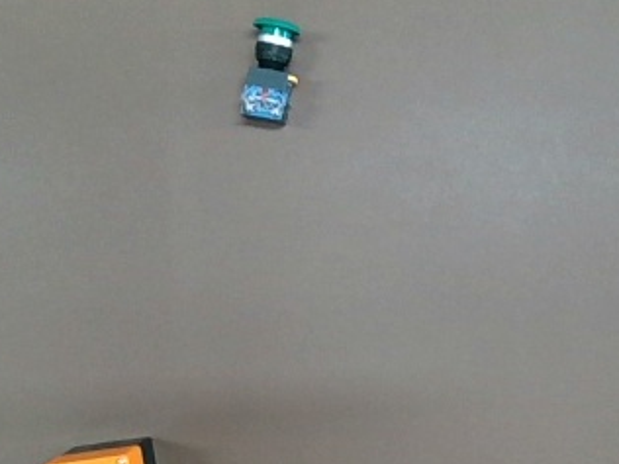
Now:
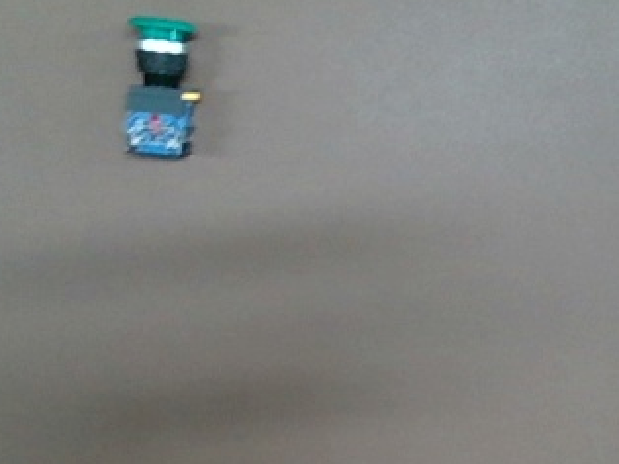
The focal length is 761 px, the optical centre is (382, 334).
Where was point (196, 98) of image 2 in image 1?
[295, 83]
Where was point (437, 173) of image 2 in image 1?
[471, 152]
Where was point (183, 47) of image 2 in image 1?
[291, 43]
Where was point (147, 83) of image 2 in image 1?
[262, 66]
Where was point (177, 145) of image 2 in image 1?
[279, 113]
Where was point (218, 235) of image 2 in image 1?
[300, 188]
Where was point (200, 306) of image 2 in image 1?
[280, 242]
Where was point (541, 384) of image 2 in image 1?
[543, 326]
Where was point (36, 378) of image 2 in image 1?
[143, 291]
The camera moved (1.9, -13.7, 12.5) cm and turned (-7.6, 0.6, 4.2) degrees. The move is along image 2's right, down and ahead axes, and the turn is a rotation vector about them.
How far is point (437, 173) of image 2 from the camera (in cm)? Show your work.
In image 1: (471, 152)
Lens distortion: small
Without the rotation = (471, 152) rotated by (7.6, -0.6, -4.2) degrees = (449, 35)
Disparity in y = 35 - 173 = -138 px
Pixels from centre = 35 - 334 = -299 px
Depth = (focal length * move down - pixels from centre * move ahead) / disparity = (761 * (-13.7) - (-299) * 12.5) / (-138) = (-10425.7 - (-3737.5)) / (-138) = -6688.2 / (-138) = 48.5 cm
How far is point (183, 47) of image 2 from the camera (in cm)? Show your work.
In image 1: (291, 43)
Lens distortion: small
Without the rotation = (291, 43) rotated by (7.6, -0.6, -4.2) degrees = (251, -72)
Disparity in y = -72 - 47 = -119 px
Pixels from centre = -72 - 334 = -406 px
Depth = (focal length * move down - pixels from centre * move ahead) / disparity = (761 * (-13.7) - (-406) * 12.5) / (-119) = (-10425.7 - (-5075)) / (-119) = -5350.7 / (-119) = 45.0 cm
